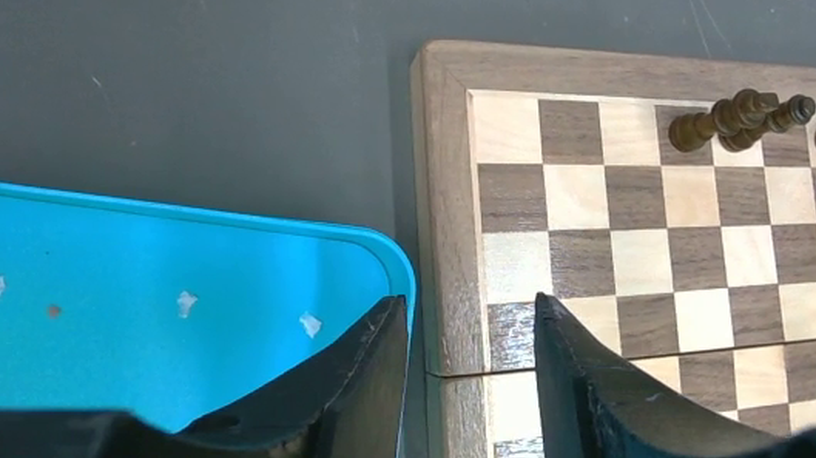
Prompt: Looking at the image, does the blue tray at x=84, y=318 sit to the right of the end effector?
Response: nope

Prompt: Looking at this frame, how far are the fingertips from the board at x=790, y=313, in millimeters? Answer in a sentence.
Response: The separation between the fingertips and the board at x=790, y=313 measures 220mm.

